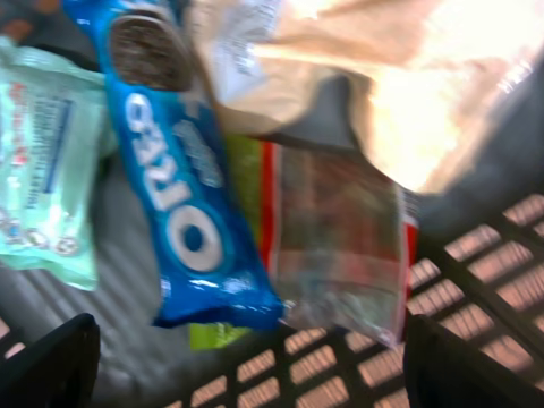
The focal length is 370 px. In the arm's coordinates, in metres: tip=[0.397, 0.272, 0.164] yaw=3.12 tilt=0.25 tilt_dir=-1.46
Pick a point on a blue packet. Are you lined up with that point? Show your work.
Blue packet: at (215, 283)
Going straight down, the gripper lands at: (248, 246)
Error right in the image ≈ -0.014 m
Error up in the image ≈ -0.015 m
Image right, in the arm's axes = (cos(yaw), sin(yaw)) = (cos(3.12), sin(3.12)) = (-1.000, 0.022)
Image up, in the arm's axes = (-sin(yaw), cos(yaw)) = (-0.022, -1.000)
Move = error right · image right + error up · image up = -0.014 · (-1.000, 0.022) + (-0.015) · (-0.022, -1.000) = (0.014, 0.015) m
New position = tip + move = (0.397, 0.272) + (0.014, 0.015) = (0.411, 0.287) m
Distance to move = √(0.014² + 0.015²) = 0.021 m
Lined up (within 0.02 m)? 0.021 ≥ 0.02, so no
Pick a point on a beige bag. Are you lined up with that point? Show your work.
Beige bag: at (444, 52)
Going straight down, the gripper lands at: (248, 246)
Error right in the image ≈ 0.084 m
Error up in the image ≈ 0.086 m
Image right, in the arm's axes = (cos(yaw), sin(yaw)) = (cos(3.12), sin(3.12)) = (-1.000, 0.022)
Image up, in the arm's axes = (-sin(yaw), cos(yaw)) = (-0.022, -1.000)
Move = error right · image right + error up · image up = 0.084 · (-1.000, 0.022) + 0.086 · (-0.022, -1.000) = (-0.086, -0.084) m
New position = tip + move = (0.397, 0.272) + (-0.086, -0.084) = (0.311, 0.188) m
Distance to move = √((-0.086)² + (-0.084)²) = 0.120 m
Lined up (within 0.02 m)? 0.120 ≥ 0.02, so no
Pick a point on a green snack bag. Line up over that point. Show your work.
Green snack bag: at (22, 221)
Going straight down, the gripper lands at: (248, 246)
Error right in the image ≈ -0.123 m
Error up in the image ≈ 0.001 m
Image right, in the arm's axes = (cos(yaw), sin(yaw)) = (cos(3.12), sin(3.12)) = (-1.000, 0.022)
Image up, in the arm's axes = (-sin(yaw), cos(yaw)) = (-0.022, -1.000)
Move = error right · image right + error up · image up = -0.123 · (-1.000, 0.022) + 0.001 · (-0.022, -1.000) = (0.123, -0.004) m
New position = tip + move = (0.397, 0.272) + (0.123, -0.004) = (0.520, 0.268) m
Distance to move = √(0.123² + (-0.004)²) = 0.123 m
Already lined up (within 0.02 m)? 0.123 ≥ 0.02, so no
